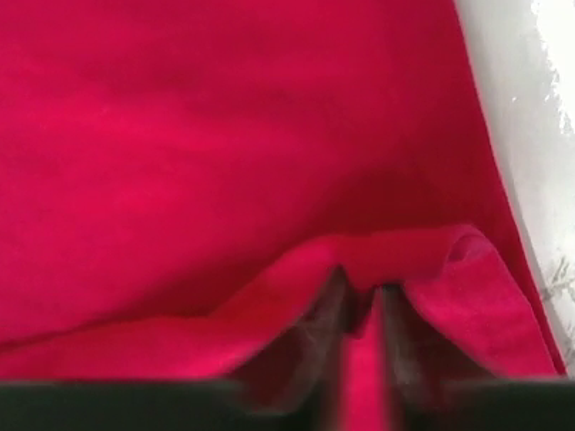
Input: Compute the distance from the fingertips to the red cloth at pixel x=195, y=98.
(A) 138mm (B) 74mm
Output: B
